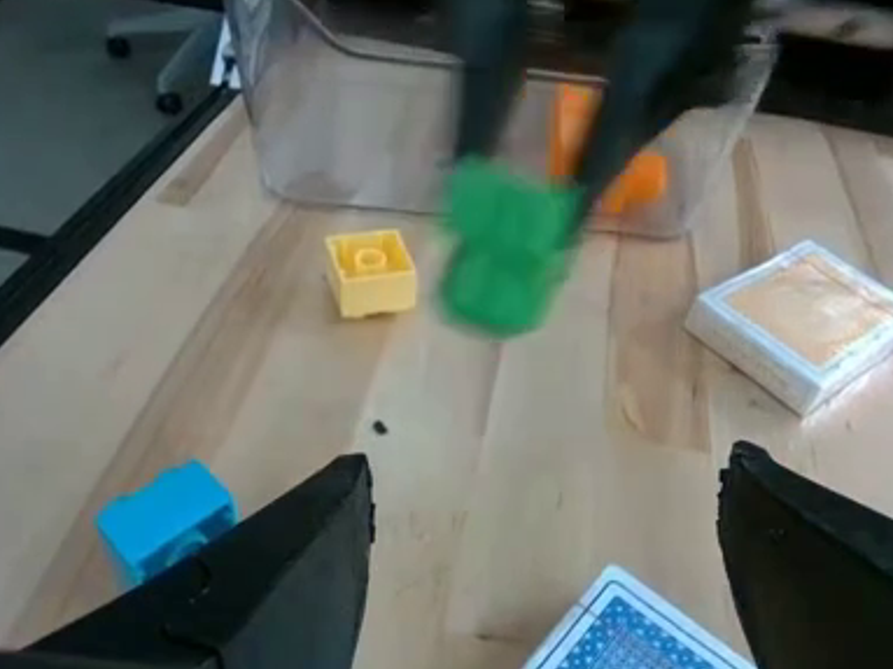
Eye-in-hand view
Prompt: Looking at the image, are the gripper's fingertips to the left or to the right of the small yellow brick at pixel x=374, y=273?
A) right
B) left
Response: A) right

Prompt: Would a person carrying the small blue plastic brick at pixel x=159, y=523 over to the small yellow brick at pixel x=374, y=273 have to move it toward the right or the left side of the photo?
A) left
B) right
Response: B) right

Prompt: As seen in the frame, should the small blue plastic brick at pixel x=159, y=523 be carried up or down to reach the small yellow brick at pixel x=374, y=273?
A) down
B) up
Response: B) up

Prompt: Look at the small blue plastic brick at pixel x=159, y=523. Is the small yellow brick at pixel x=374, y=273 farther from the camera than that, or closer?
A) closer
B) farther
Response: B) farther

